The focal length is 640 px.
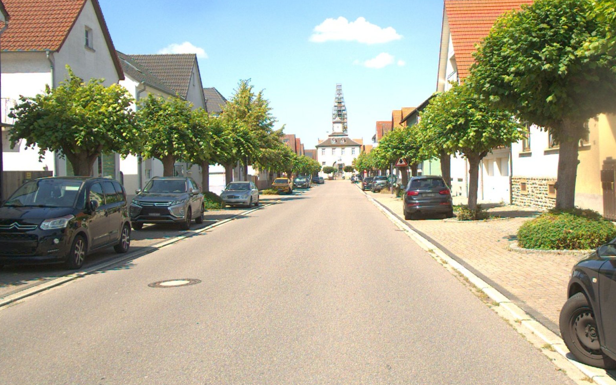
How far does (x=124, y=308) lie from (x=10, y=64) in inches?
720

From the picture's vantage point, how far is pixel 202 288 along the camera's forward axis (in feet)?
29.7

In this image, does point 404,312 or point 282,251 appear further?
point 282,251

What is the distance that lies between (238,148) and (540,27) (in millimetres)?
29372

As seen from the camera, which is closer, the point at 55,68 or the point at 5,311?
the point at 5,311

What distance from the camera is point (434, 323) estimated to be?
265 inches

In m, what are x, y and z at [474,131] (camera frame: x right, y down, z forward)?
(5.41, -1.89, 20.43)

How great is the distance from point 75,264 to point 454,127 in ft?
43.4

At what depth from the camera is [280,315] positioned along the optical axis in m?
7.16

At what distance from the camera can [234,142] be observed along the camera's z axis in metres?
39.2

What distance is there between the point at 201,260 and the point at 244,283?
3.49m

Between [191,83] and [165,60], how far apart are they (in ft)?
8.07

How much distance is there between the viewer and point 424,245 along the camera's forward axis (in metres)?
15.2

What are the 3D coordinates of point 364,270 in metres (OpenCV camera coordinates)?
(0.95, 1.25, 10.66)

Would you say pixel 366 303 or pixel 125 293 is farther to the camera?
pixel 125 293

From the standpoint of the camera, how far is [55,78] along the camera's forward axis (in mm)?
23502

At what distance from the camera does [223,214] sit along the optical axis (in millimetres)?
29689

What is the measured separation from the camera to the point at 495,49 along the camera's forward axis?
13308mm

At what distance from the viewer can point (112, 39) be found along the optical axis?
2858cm

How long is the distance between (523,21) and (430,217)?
1268cm

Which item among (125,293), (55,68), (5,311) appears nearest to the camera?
(5,311)

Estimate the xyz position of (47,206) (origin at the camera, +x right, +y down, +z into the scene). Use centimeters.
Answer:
(-479, 25, 1198)

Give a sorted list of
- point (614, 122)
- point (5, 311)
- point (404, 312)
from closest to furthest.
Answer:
1. point (404, 312)
2. point (5, 311)
3. point (614, 122)
